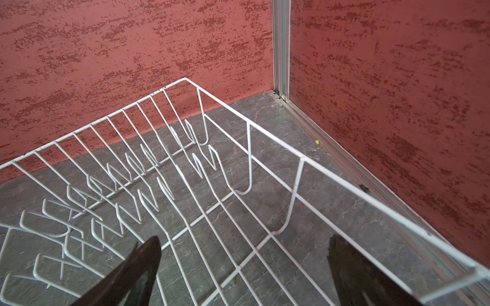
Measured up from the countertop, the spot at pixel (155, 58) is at 136 mm.
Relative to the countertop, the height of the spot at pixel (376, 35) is 150 mm.
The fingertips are 139 mm off the countertop.
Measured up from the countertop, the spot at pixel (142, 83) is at 98 mm.
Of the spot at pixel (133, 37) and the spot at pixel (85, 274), the spot at pixel (85, 274) is lower.
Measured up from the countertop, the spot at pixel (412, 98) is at 96 mm.
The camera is 239 mm above the countertop.
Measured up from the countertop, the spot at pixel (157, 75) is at 103 mm.
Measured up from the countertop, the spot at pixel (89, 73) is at 144 mm.
